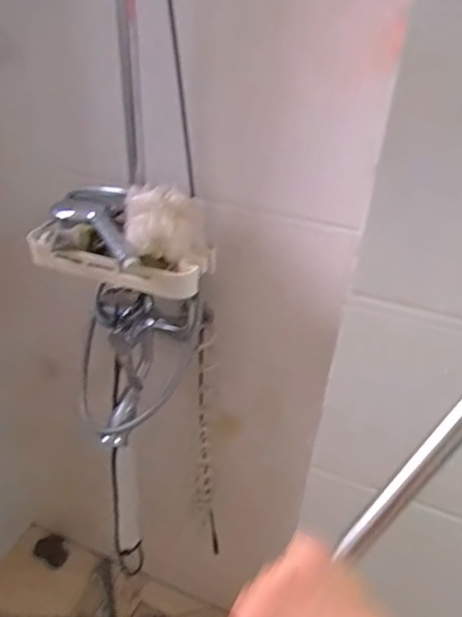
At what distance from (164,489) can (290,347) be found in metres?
0.567

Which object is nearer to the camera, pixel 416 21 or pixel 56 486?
pixel 416 21

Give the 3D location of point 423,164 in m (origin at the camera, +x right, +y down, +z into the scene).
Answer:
(0.187, -0.140, 0.484)

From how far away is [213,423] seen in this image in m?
1.022

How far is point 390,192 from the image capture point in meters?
0.507

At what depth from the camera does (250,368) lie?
94.8cm

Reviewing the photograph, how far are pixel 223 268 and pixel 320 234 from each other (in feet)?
0.582

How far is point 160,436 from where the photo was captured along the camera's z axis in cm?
118.8

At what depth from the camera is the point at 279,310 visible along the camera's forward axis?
905mm

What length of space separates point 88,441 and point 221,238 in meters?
1.028

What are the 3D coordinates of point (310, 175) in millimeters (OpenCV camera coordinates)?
(131, -220, 825)

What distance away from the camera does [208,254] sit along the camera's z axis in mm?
742

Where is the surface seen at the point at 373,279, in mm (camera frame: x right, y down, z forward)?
(159, -32, 557)

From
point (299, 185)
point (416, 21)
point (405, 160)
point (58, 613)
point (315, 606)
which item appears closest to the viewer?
point (315, 606)

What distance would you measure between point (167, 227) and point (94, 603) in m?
1.261

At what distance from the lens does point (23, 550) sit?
5.195 ft

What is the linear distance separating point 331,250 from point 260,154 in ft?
0.674

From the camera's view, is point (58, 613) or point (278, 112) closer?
point (278, 112)

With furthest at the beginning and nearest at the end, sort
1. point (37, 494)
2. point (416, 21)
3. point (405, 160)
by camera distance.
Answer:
point (37, 494)
point (405, 160)
point (416, 21)

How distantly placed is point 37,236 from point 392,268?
533 mm

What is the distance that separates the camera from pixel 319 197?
837mm

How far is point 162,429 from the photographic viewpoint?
1.180 metres

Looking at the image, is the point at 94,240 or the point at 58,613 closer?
the point at 94,240
